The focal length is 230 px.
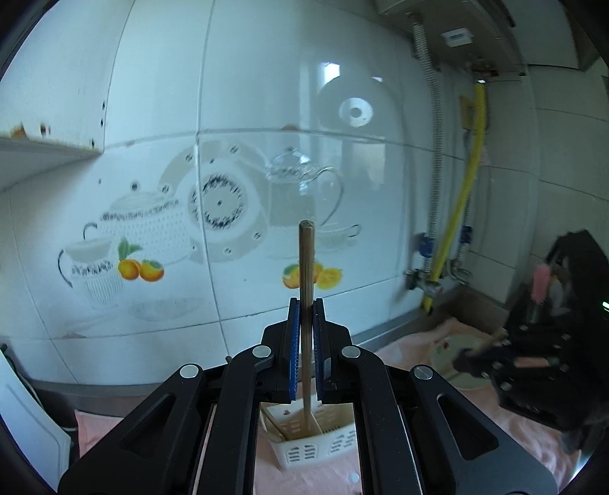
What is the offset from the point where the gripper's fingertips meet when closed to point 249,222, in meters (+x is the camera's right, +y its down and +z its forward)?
(-0.072, -0.064, 0.157)

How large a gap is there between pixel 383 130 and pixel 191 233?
32.2cm

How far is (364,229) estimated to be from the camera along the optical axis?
14.52 inches

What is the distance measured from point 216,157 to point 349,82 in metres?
0.22

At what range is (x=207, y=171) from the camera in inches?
9.73

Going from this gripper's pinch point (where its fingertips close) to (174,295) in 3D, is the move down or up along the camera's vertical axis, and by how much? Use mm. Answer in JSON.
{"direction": "down", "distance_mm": 30}

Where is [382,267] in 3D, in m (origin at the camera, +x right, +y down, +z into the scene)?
(0.138, 0.039, 0.414)

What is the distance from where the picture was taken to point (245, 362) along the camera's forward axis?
7.1cm

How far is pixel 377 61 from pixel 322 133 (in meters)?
0.18

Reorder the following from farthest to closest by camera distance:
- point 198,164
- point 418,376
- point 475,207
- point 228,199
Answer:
point 475,207, point 228,199, point 198,164, point 418,376

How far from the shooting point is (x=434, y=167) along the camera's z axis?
1.148ft

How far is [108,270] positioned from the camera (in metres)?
0.22

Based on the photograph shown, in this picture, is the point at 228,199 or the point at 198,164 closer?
the point at 198,164

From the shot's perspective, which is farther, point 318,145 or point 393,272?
point 393,272

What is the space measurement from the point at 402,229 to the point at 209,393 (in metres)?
0.41

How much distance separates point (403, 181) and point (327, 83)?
21.1 centimetres

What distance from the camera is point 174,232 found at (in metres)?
0.25

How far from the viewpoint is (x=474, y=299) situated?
54.1cm

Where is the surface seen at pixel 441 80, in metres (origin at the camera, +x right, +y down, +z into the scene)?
(0.300, -0.369, 0.358)

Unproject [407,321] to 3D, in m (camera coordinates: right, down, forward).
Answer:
(0.224, 0.168, 0.472)

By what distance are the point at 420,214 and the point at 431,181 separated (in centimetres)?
7.4

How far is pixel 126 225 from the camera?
21.9 cm

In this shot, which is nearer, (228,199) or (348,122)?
(228,199)

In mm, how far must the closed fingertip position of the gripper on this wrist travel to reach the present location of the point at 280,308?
225

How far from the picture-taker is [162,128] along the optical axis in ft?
0.68

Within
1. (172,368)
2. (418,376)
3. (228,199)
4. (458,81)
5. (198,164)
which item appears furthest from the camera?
(458,81)

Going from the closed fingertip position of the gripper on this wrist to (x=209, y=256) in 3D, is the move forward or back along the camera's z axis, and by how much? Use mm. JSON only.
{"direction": "forward", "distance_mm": 146}
